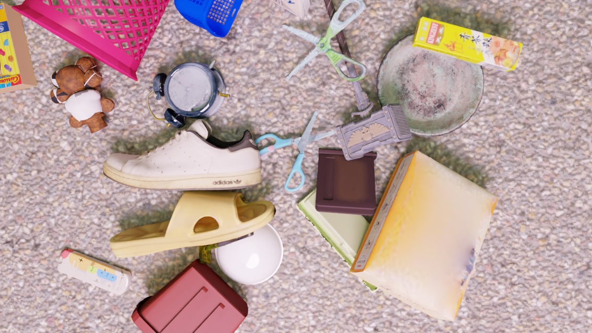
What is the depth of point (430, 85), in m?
0.718
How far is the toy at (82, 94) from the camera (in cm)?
75.7
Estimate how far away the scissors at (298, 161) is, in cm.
75.1
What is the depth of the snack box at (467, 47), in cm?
69.7
